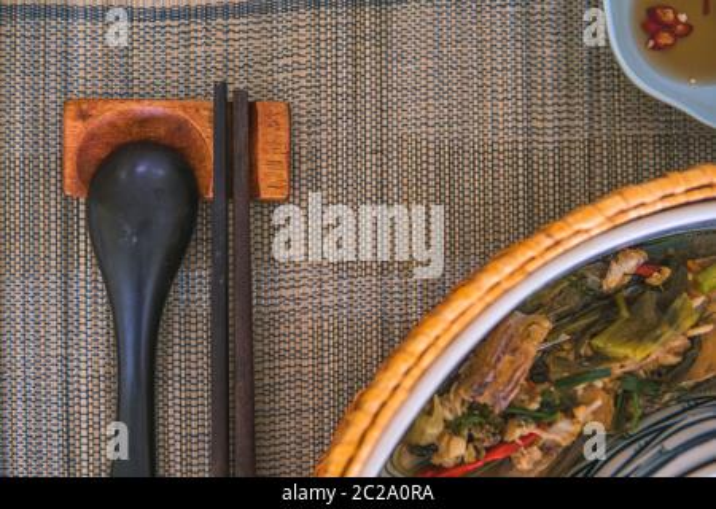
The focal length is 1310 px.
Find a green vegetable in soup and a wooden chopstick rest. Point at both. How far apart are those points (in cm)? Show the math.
Green vegetable in soup: at (646, 328), depth ≈ 49.7 cm
Wooden chopstick rest: at (175, 134), depth ≈ 52.4 cm
Difference in the image plane ≈ 19.9 cm
Depth difference = 52.4 - 49.7 = 2.7 cm
Straight-line distance = √(difference in the image plane² + depth difference²) = √(19.9² + 2.7²) = 20.1 cm
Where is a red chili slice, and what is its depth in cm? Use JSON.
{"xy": [487, 458], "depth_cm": 49.3}
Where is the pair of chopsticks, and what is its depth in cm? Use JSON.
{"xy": [244, 339], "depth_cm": 51.0}
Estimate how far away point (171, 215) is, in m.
0.513
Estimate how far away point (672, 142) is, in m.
0.540
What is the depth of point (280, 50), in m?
0.542
